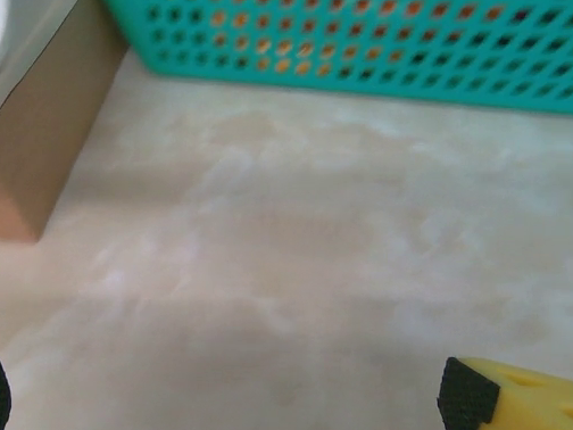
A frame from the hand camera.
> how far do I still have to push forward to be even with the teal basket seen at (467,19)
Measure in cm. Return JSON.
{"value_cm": 13.9}
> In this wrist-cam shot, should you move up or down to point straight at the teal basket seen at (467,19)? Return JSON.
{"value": "up"}
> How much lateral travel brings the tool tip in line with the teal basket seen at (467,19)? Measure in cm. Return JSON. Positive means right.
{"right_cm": 10.5}
